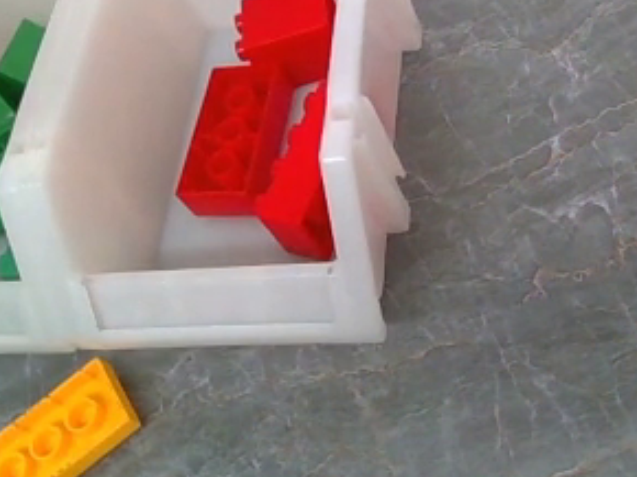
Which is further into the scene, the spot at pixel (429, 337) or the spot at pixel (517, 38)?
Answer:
spot at pixel (517, 38)
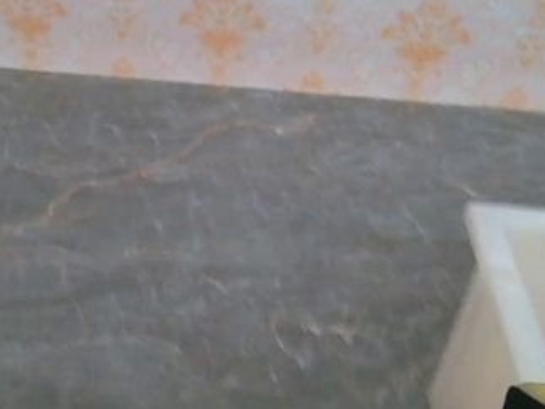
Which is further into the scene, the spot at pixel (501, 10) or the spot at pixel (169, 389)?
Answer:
spot at pixel (501, 10)
